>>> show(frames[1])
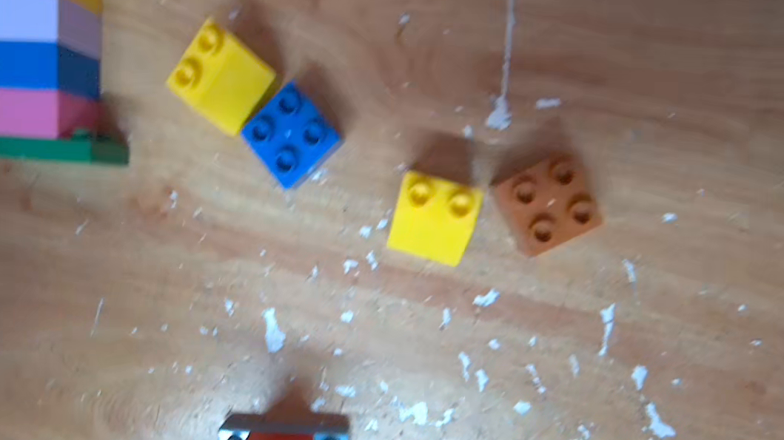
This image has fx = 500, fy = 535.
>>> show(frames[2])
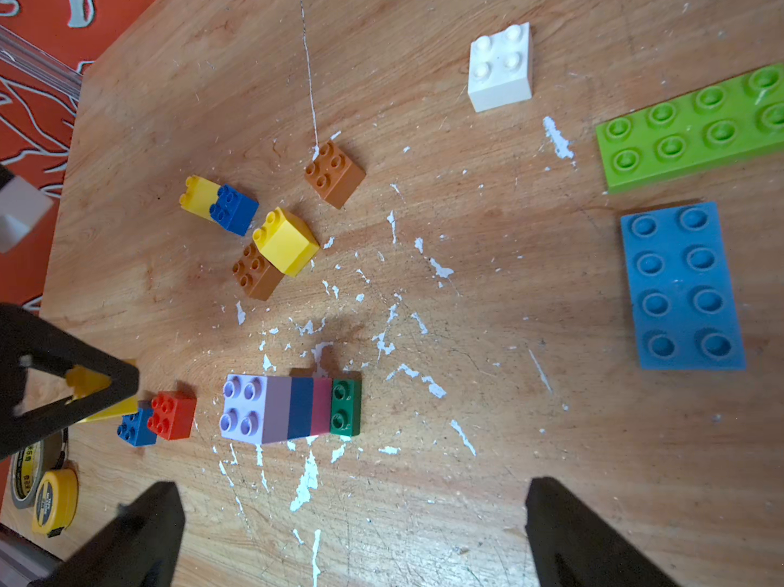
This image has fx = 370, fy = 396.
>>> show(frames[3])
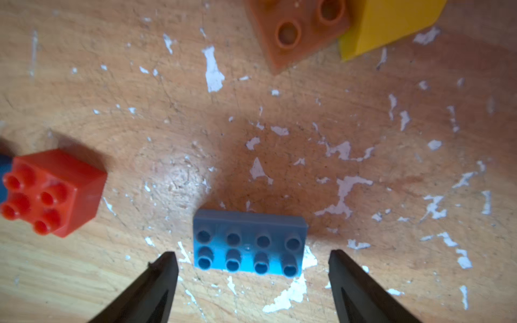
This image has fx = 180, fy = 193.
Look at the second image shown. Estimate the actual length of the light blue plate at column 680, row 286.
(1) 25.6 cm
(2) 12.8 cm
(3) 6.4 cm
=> (3)
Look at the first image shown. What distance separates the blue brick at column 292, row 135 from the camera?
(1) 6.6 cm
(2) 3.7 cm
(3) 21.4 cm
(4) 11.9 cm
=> (3)
